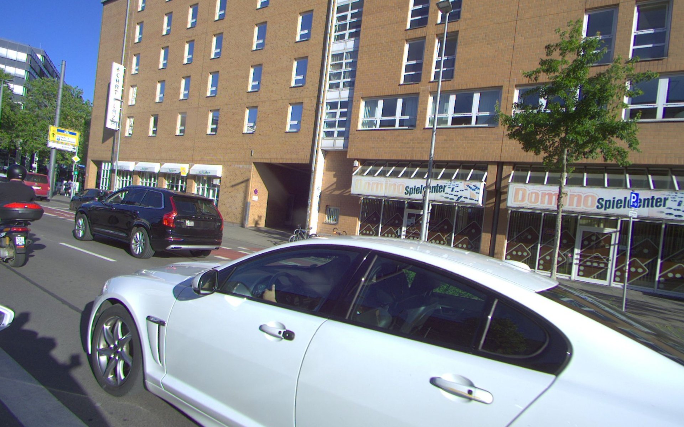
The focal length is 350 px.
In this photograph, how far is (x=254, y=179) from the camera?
78.4 ft

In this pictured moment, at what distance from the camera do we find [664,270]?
13.3m

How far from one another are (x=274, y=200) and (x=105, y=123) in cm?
2172

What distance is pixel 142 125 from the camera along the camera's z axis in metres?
30.8

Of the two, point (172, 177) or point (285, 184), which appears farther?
point (172, 177)

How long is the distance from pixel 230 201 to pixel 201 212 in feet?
49.8

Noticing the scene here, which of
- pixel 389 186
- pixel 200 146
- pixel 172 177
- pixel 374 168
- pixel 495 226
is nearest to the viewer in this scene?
pixel 495 226

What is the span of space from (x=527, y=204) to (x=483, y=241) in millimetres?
2682

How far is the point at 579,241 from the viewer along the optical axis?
14.7 meters

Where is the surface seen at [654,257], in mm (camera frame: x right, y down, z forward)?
(11920, 1252, 13479)

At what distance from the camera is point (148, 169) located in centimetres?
2930

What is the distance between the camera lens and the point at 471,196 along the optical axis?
51.4 ft

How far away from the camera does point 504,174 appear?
51.3 feet

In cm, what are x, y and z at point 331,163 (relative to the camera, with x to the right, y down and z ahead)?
(-71, -341, 2107)

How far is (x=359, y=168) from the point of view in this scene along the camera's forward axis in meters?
19.5

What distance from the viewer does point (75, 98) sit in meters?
70.6

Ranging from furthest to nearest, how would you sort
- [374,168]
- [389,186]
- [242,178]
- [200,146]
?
[200,146], [242,178], [374,168], [389,186]

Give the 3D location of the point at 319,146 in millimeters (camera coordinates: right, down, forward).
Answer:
(-1459, -4391, 20816)

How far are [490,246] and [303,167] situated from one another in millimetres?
12587

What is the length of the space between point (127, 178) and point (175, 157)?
14.5 meters

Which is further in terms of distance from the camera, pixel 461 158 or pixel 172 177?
pixel 172 177

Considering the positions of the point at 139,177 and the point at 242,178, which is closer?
the point at 242,178

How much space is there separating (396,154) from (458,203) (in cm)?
418
